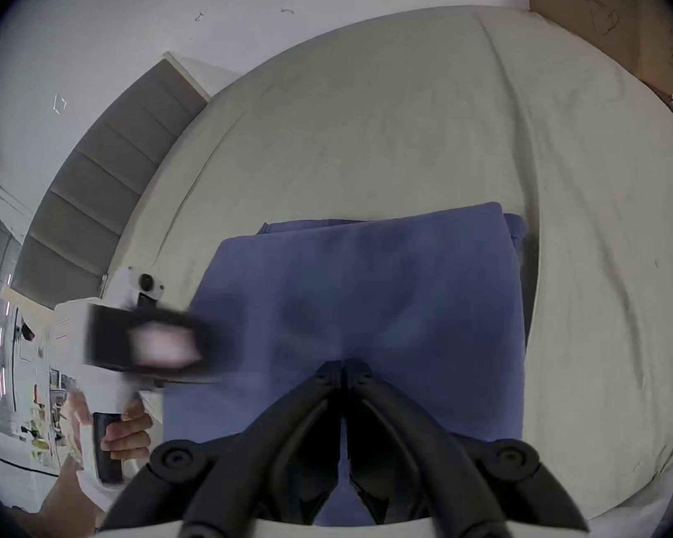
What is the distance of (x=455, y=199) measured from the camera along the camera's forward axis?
14.8cm

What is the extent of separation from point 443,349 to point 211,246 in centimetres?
25.6

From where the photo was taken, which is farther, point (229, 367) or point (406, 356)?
point (229, 367)

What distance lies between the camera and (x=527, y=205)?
0.401ft

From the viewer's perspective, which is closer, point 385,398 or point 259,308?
point 385,398

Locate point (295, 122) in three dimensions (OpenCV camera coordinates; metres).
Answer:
(-0.059, -0.207, 0.289)

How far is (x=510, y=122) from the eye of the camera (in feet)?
0.491

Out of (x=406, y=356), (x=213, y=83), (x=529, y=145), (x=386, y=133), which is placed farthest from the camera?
(x=213, y=83)

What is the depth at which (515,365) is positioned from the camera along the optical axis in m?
0.083

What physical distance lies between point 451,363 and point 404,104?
255 mm

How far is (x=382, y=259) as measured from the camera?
132mm

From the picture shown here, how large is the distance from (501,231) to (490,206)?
0.062ft

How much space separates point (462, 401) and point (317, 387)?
2.63 inches

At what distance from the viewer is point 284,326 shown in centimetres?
14.3

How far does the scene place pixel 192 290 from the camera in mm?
237

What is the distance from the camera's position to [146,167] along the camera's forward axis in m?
0.666

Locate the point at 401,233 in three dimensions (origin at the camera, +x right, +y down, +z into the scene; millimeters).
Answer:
(38, -21, 134)

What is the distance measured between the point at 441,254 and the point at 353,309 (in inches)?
2.25

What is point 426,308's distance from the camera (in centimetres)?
11.2

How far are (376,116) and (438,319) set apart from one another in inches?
8.81

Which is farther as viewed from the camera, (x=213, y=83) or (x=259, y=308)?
(x=213, y=83)

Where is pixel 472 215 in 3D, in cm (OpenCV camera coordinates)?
(7.9, -3.1, 12.0)

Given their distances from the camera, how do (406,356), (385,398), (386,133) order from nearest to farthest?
(385,398)
(406,356)
(386,133)
